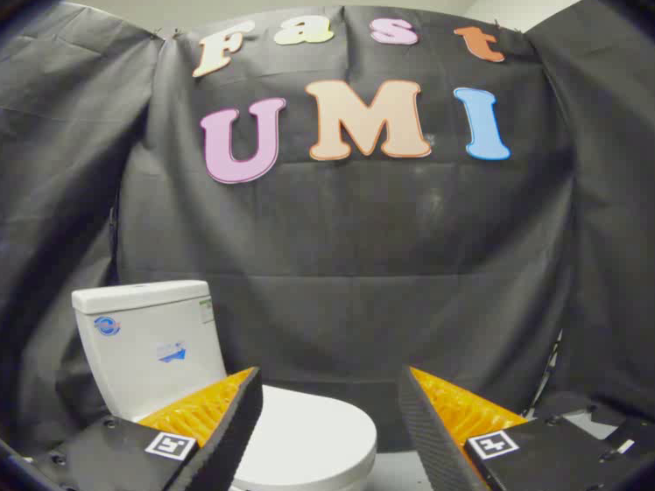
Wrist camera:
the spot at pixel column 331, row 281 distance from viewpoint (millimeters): 826
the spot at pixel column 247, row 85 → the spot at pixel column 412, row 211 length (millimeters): 732
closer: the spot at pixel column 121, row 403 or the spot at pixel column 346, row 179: spot at pixel column 121, row 403
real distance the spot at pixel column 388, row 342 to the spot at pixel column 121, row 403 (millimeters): 752
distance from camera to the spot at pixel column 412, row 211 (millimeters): 796
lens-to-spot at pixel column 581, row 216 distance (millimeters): 728
